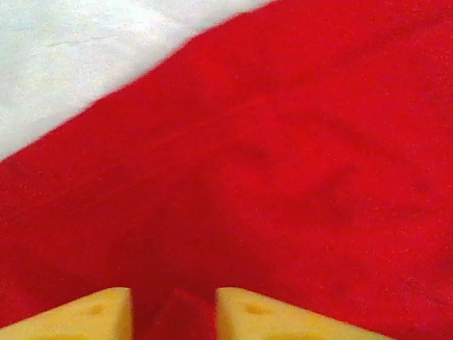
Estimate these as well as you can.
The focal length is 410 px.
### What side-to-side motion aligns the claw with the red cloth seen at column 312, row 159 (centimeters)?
right 4.8 centimeters

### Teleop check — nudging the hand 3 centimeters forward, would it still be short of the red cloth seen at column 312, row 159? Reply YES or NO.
YES

